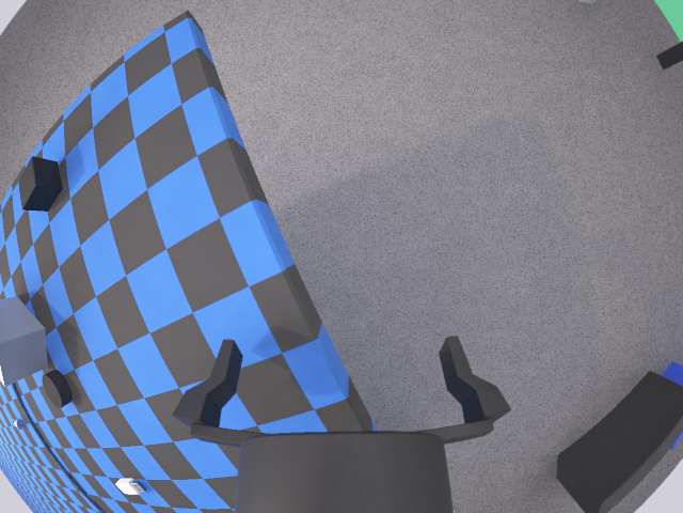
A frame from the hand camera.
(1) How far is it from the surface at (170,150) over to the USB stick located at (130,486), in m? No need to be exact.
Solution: 0.29 m
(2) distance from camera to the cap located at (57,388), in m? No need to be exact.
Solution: 0.13 m
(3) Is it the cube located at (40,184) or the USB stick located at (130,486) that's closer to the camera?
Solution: the cube
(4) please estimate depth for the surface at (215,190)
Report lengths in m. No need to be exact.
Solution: 0.14 m
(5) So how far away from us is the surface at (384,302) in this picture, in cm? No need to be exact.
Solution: 81 cm
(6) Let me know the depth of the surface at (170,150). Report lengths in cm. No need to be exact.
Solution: 13 cm
